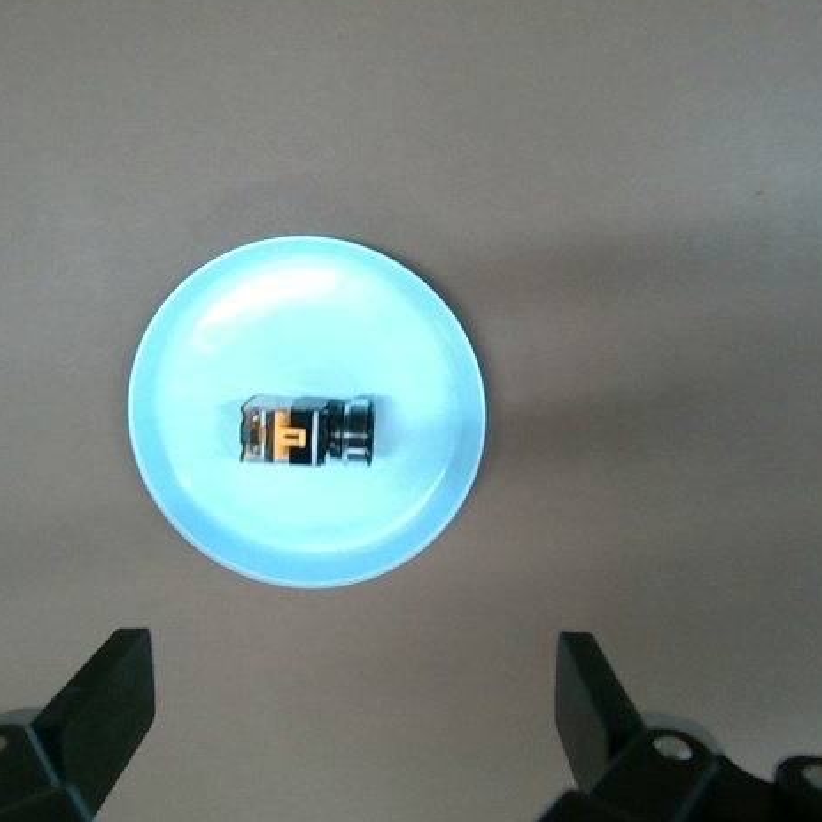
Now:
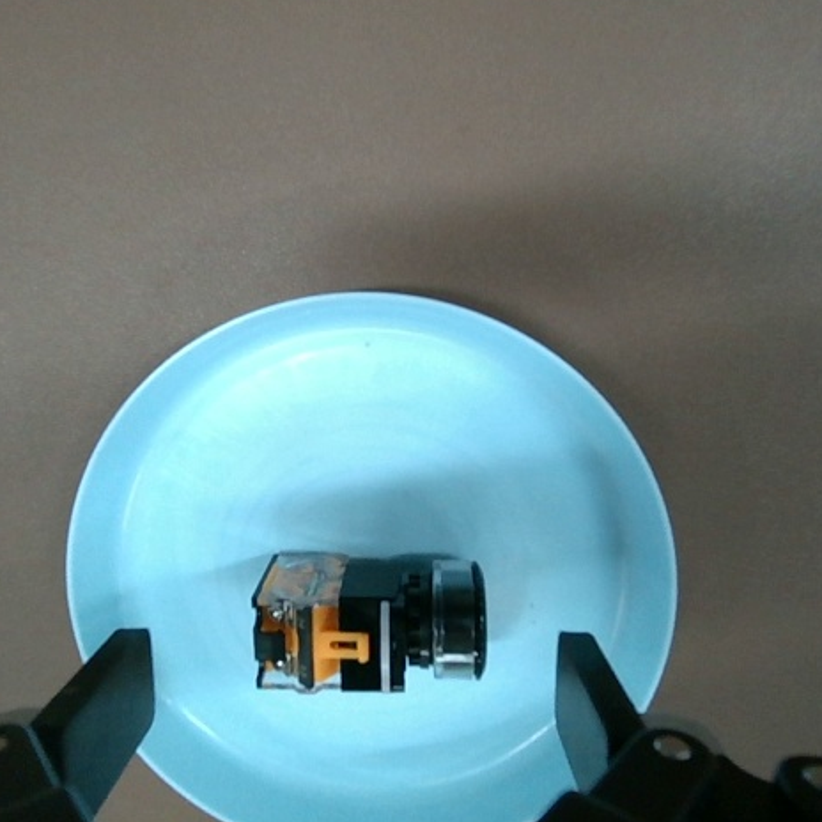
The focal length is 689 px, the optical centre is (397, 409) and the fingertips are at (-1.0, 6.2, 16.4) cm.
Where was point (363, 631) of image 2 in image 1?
[303, 427]
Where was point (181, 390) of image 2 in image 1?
[204, 289]
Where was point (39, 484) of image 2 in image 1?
[113, 346]
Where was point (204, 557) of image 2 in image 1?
[213, 396]
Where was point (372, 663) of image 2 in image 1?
[307, 448]
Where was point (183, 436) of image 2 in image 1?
[204, 320]
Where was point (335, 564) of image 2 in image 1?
[290, 397]
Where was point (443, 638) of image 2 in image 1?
[348, 439]
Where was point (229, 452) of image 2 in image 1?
[231, 331]
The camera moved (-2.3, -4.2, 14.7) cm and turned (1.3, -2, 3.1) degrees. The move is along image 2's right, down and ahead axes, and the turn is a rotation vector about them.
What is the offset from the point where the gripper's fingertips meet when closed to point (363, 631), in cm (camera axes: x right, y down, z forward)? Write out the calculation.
Match in image 1: (303, 427)
Lens distortion: small
Without the rotation = (303, 427) rotated by (-1.3, 2, -3.1) degrees = (329, 447)
Parallax in y = 447 − 631 = -184 px
Pixels from centre = 447 − 409 = 38 px
Depth = (focal length × move down − pixels from centre × move ahead) / parallax = (689 × (-4.2) − 38 × 14.7) / (-184) = (-2893.8 − 558.6) / (-184) = -3452.4 / (-184) = 18.8 cm
Right of the camera = (x − centre x) × depth / focal length = (363 − 397) × 18.8 / 689 = -0.9 cm
Down from the camera = (y − centre y) × depth / focal length = (631 − 409) × 18.8 / 689 = 6.1 cm
Offset = (right, down, depth) − fingertips = (-0.9, 6.1, 18.8) − (-1.0, 6.2, 16.4) = (0.1, -0.1, 2.4) cm
Between the fingers? no
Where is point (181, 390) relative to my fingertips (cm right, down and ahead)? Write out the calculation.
Match in image 1: (204, 289)
Lens distortion: small
Without the rotation = (204, 289) rotated by (-1.3, 2, -3.1) degrees = (225, 316)
Parallax in y = 316 − 390 = -74 px
Pixels from centre = 316 − 409 = -93 px
Depth = (focal length × move down − pixels from centre × move ahead) / parallax = (689 × (-4.2) − (-93) × 14.7) / (-74) = (-2893.8 − (-1367.1)) / (-74) = -1526.7 / (-74) = 20.6 cm
Right of the camera = (x − centre x) × depth / focal length = (181 − 397) × 20.6 / 689 = -6.5 cm
Down from the camera = (y − centre y) × depth / focal length = (390 − 409) × 20.6 / 689 = -0.6 cm
Offset = (right, down, depth) − fingertips = (-6.5, -0.6, 20.6) − (-1.0, 6.2, 16.4) = (-5.5, -6.8, 4.2) cm
Between the fingers? no
